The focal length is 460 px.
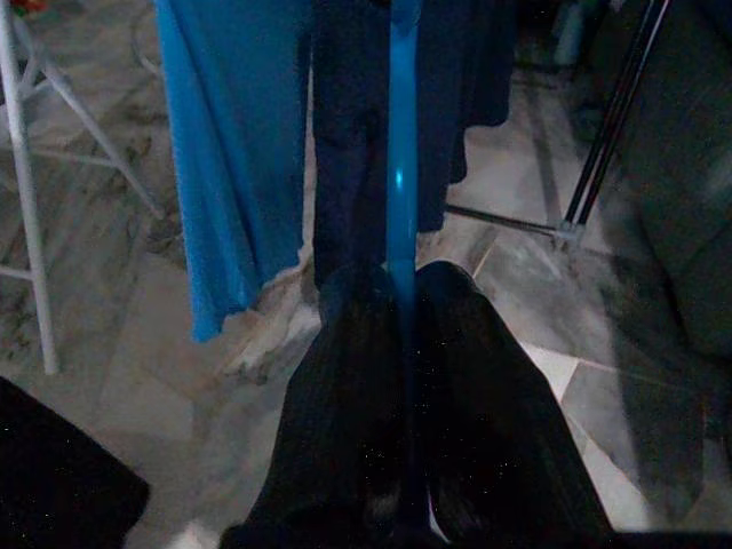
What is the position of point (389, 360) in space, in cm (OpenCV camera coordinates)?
(0.3, 1.3, 6.6)

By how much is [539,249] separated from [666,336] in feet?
0.940

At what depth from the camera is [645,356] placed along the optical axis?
2.778 feet

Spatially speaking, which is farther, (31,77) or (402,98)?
(31,77)

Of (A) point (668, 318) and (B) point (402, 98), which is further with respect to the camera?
(A) point (668, 318)

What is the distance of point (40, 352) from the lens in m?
0.836

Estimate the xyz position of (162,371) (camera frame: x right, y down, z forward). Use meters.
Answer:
(-0.363, 0.179, 0.819)

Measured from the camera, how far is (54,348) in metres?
0.792

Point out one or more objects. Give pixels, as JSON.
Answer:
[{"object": "thin blue plastic hanger", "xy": [400, 195]}]

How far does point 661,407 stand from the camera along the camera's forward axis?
0.787 m

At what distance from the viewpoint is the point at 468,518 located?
6.1 cm

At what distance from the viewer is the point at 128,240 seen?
39.64 inches

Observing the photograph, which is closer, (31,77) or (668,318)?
(31,77)

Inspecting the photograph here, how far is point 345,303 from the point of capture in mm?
75

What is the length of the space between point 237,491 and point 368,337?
2.409 feet

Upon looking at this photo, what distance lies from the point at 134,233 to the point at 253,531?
1.093m

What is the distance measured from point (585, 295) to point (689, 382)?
0.226 m

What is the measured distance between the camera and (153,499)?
0.688m
